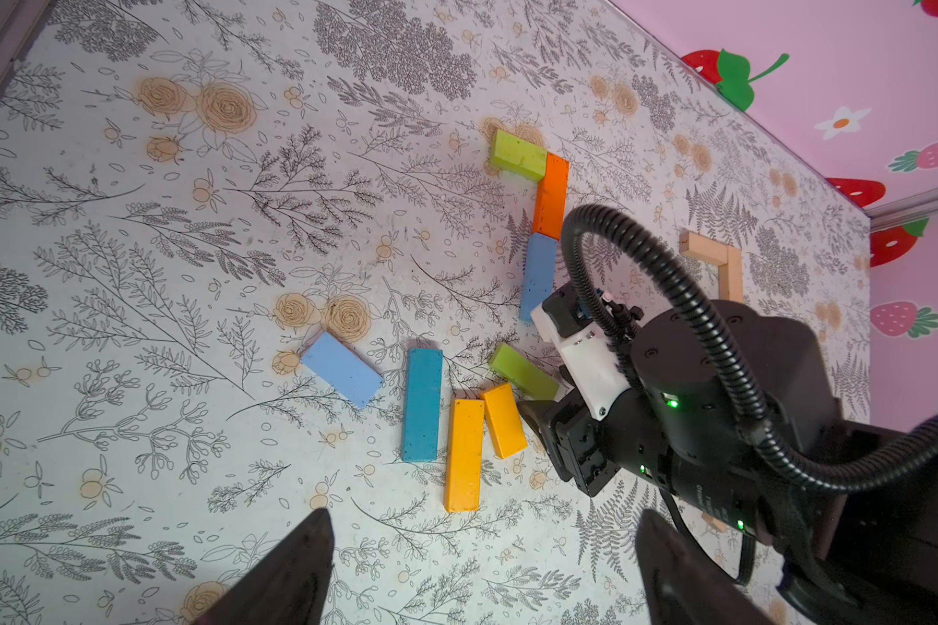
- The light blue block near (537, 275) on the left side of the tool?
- No
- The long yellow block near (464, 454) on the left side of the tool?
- Yes
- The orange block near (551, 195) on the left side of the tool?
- No
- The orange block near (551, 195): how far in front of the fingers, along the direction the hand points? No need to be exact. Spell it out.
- Thirty-three centimetres
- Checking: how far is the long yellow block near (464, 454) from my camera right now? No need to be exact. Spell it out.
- Thirty-one centimetres
